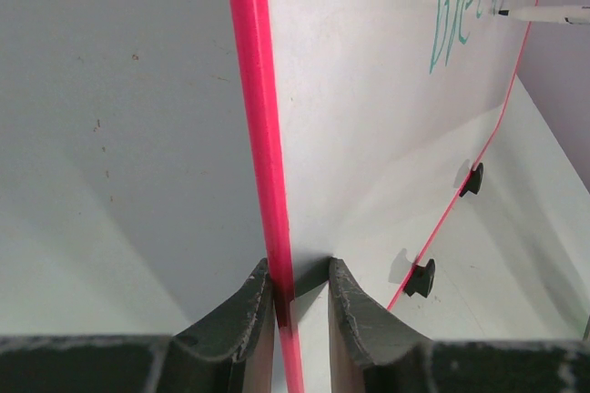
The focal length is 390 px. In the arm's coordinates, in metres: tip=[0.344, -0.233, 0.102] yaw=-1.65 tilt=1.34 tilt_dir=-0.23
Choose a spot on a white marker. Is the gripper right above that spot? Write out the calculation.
White marker: at (585, 18)
Going straight down, the gripper lands at: (214, 312)
Offset right in the picture ≈ 0.163 m
Offset up in the picture ≈ 0.171 m
Picture right, in the arm's axes = (cos(yaw), sin(yaw)) = (cos(-1.65), sin(-1.65)) = (-0.079, -0.997)
Picture up, in the arm's axes = (-sin(yaw), cos(yaw)) = (0.997, -0.079)
Move = offset right × picture right + offset up × picture up = 0.163 × (-0.079, -0.997) + 0.171 × (0.997, -0.079) = (0.158, -0.176) m
New position = tip + move = (0.344, -0.233) + (0.158, -0.176) = (0.502, -0.409) m
Distance to move = √(0.158² + (-0.176)²) = 0.237 m
Lined up (within 0.02 m)? 0.237 ≥ 0.02, so no
